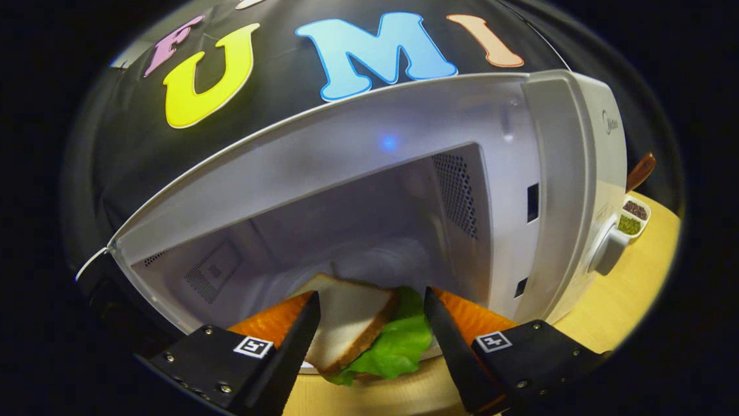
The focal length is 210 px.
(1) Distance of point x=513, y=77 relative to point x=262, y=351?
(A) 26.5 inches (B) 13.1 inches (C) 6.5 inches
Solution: (C) 6.5 inches
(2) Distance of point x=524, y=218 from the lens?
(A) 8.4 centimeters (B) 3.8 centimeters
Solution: (A) 8.4 centimeters
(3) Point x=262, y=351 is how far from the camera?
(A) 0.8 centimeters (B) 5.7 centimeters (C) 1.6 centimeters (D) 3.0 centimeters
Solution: (B) 5.7 centimeters
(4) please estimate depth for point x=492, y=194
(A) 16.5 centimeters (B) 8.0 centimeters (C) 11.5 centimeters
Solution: (B) 8.0 centimeters
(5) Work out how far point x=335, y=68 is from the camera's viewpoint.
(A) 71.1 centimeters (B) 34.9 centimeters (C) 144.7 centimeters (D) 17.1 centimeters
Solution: (B) 34.9 centimeters
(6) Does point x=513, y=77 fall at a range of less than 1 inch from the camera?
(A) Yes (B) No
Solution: (B) No
